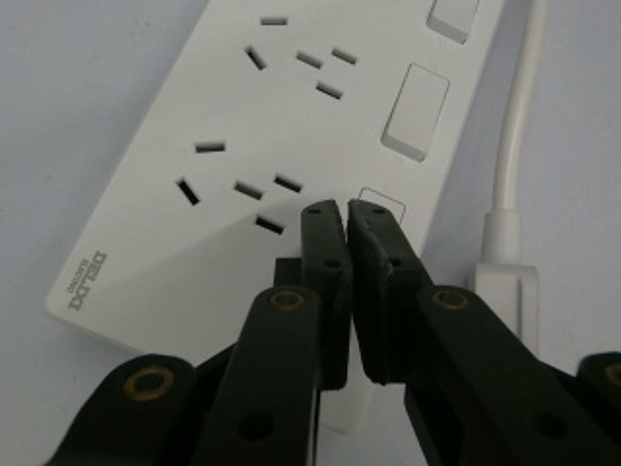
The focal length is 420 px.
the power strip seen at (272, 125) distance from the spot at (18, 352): 0.097 m.
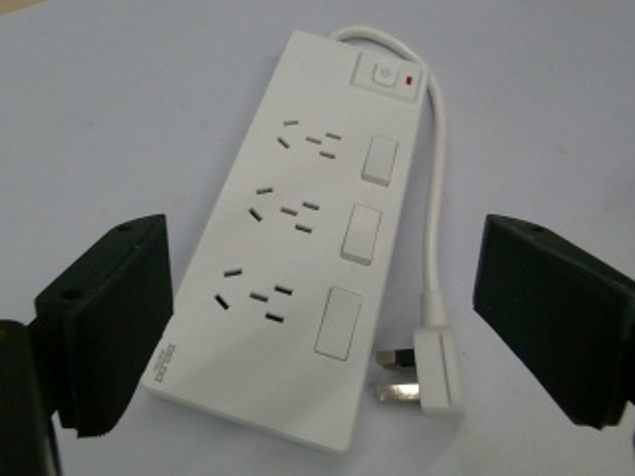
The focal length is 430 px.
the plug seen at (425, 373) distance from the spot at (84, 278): 0.135 m.
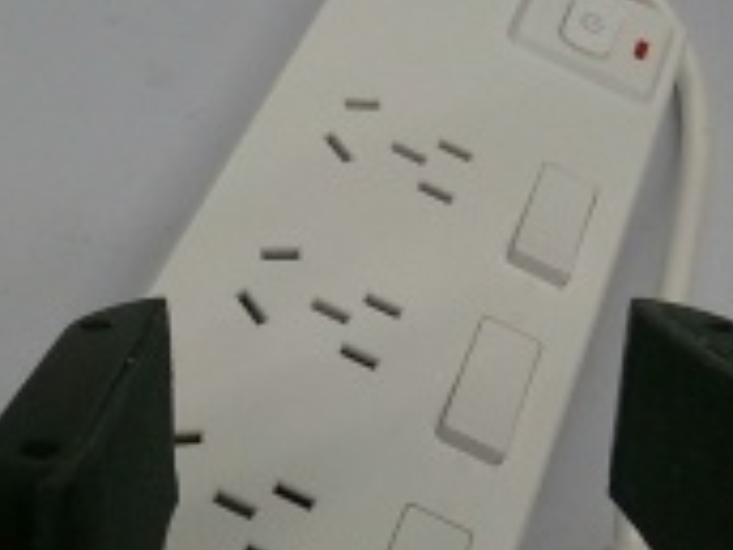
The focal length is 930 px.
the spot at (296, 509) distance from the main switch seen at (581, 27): 0.138 m.
